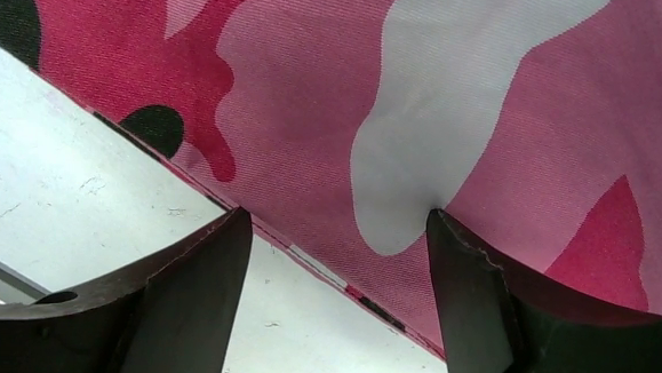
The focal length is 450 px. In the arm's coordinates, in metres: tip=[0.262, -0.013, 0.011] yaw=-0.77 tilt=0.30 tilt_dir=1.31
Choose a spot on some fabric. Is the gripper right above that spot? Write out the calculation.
Fabric: pixel (353, 61)
Where the gripper would land: (339, 220)
Gap right in the picture ≈ 0.005 m
Gap up in the picture ≈ 0.056 m
Picture right, in the arm's axes = (cos(yaw), sin(yaw)) = (cos(-0.77), sin(-0.77)) = (0.718, -0.696)
Picture up, in the arm's axes = (-sin(yaw), cos(yaw)) = (0.696, 0.718)
Move = gap right × picture right + gap up × picture up = 0.005 × (0.718, -0.696) + 0.056 × (0.696, 0.718) = (0.043, 0.037) m
Goal = tip + move = (0.262, -0.013) + (0.043, 0.037) = (0.305, 0.024) m
Distance to move = √(0.043² + 0.037²) = 0.057 m
Lined up (within 0.02 m)? 0.057 ≥ 0.02, so no
